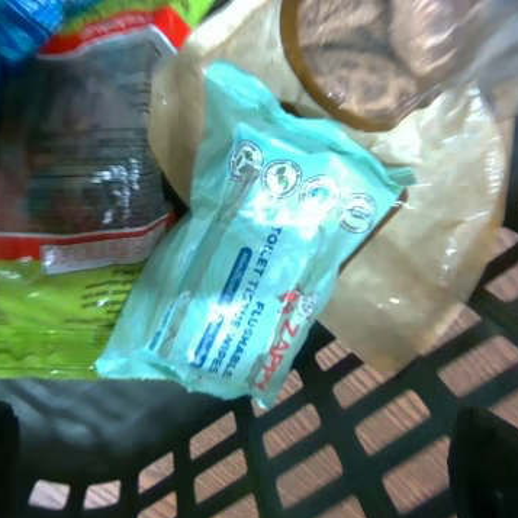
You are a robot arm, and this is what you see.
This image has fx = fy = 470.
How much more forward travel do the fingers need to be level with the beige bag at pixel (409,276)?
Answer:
9.7 cm.
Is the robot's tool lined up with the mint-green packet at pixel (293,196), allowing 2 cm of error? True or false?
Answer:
False.
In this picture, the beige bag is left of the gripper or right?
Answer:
Right.
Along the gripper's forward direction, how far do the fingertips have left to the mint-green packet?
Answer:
8.9 cm.
